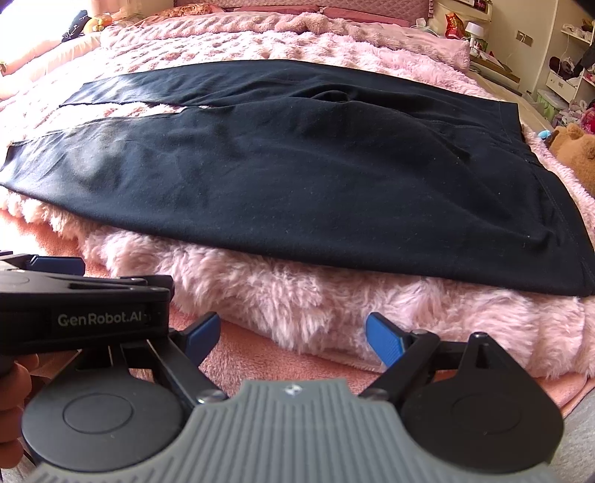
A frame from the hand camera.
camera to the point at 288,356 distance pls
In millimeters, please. Its depth is about 175 mm.
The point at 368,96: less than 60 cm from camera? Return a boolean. True
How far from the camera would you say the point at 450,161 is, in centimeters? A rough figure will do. It's about 22 cm away.
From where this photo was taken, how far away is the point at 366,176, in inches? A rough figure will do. That's 9 in.
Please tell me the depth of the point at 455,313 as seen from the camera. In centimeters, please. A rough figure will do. Approximately 16 cm.
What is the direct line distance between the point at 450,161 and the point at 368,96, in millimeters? Around 142 mm, point to point.
